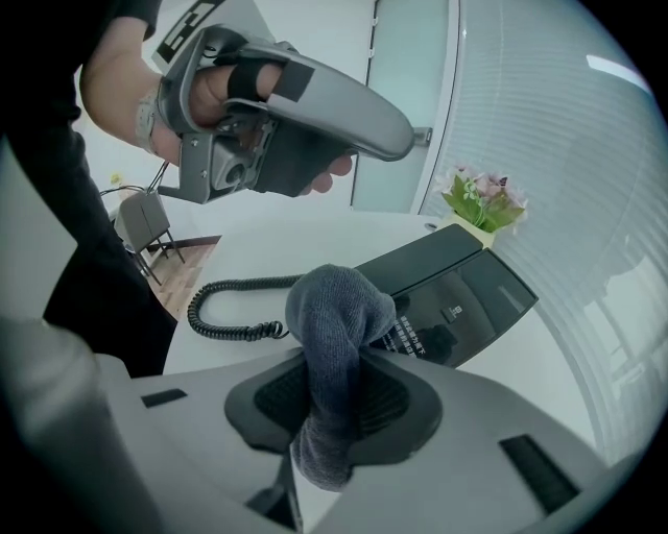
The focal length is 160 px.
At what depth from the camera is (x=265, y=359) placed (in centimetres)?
7.7

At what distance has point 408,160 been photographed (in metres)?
0.595

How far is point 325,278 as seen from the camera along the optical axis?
9.5cm

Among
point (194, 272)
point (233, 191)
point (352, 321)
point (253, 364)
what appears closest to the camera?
point (253, 364)

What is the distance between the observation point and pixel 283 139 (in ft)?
0.281

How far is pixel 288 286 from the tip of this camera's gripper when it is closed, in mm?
102

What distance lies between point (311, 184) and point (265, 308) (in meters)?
0.137

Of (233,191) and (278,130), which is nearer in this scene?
(278,130)

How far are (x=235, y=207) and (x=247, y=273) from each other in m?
1.486

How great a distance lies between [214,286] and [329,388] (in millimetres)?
179

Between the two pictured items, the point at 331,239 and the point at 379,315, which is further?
the point at 331,239

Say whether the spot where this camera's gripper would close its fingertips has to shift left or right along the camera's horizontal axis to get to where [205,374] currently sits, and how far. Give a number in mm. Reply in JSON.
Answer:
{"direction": "left", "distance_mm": 46}

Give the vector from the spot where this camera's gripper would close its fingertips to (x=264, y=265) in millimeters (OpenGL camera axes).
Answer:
(-96, 55, -115)

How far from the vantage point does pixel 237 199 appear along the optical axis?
126.7 centimetres

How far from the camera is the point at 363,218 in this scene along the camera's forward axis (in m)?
0.385

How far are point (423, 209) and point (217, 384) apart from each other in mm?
711

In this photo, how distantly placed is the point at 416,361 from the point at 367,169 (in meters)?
1.251

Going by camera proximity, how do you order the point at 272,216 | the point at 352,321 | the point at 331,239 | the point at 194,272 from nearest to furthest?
the point at 352,321 → the point at 331,239 → the point at 272,216 → the point at 194,272

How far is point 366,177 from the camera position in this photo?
1.081 m

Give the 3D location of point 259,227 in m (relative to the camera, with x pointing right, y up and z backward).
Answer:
(-0.156, 0.081, -0.306)

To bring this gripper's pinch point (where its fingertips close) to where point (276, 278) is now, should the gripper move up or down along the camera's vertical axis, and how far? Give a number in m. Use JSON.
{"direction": "up", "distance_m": 0.038}

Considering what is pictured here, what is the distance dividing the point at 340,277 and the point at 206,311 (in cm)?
17.0

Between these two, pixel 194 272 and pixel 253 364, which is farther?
pixel 194 272

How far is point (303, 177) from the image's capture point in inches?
4.33

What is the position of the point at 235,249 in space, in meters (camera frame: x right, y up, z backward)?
(-0.169, 0.029, -0.243)

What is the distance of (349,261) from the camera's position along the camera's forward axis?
0.248 m

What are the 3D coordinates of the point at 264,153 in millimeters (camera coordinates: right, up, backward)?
(-52, 84, -98)
